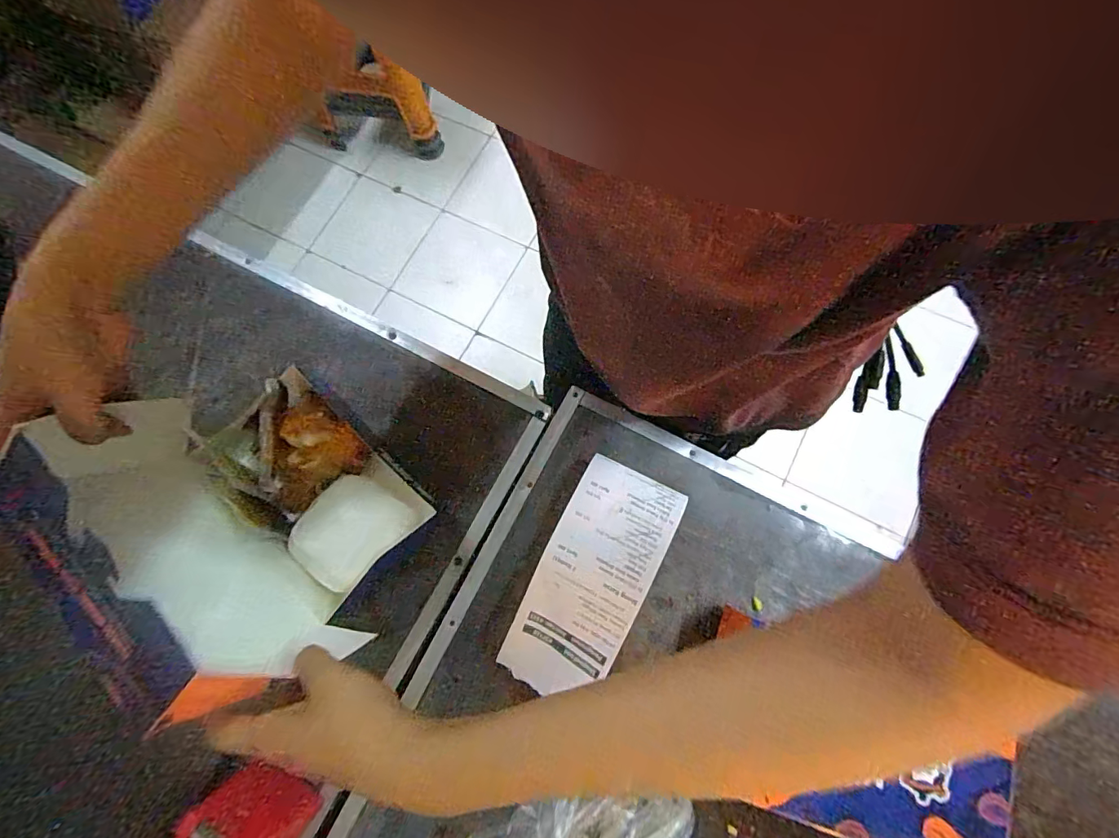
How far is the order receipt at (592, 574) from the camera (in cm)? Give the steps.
Edges: (644, 475), (536, 694)
Real span ≈ 18.8 cm
Apparent span = √((644 - 536)² + (694 - 475)²) = 244 px
Focal length ≈ 480 px
Distance from the camera = focal length · real span / apparent span = 480 · 18.8 / 244 = 37.0 cm
